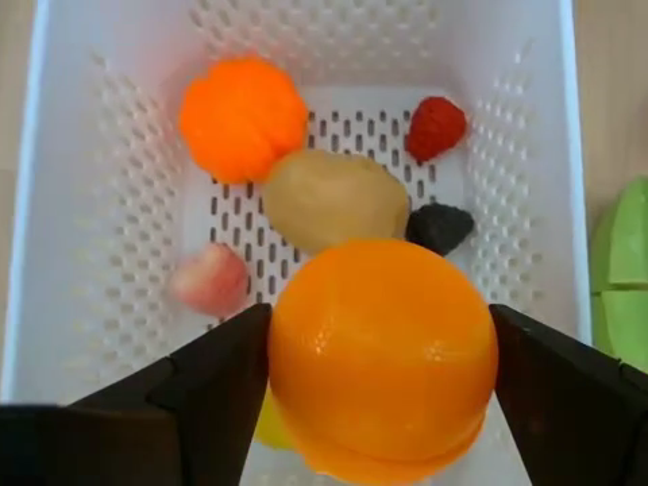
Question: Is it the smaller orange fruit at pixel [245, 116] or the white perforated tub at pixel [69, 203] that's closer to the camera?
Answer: The white perforated tub.

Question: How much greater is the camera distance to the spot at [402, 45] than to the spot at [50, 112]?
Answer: Approx. 43 millimeters.

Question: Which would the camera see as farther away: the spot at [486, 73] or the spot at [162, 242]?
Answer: The spot at [162, 242].

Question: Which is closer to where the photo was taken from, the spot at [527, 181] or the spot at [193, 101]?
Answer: The spot at [527, 181].

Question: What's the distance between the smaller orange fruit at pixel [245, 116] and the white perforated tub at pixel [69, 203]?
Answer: Approx. 66 millimeters.

